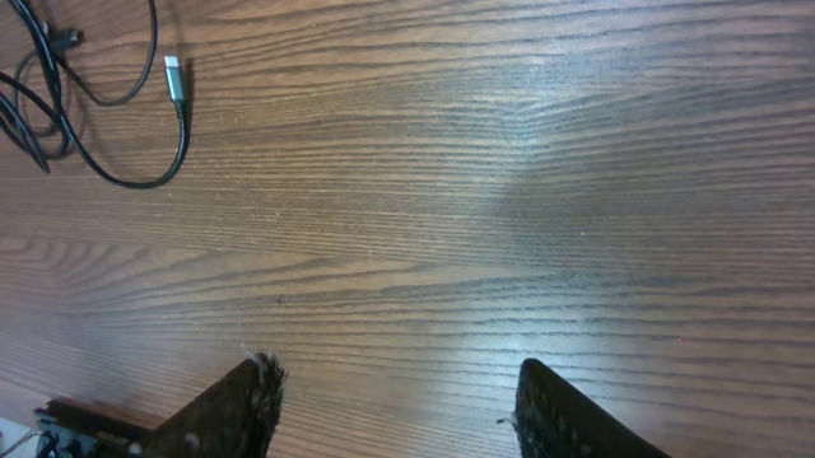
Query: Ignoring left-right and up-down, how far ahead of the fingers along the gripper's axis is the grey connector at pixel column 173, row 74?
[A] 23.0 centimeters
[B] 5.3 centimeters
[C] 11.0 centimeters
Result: [A]
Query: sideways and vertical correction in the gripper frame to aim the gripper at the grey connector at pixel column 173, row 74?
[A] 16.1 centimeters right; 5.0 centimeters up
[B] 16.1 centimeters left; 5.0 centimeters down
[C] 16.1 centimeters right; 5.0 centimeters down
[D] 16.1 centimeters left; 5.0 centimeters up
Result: [D]
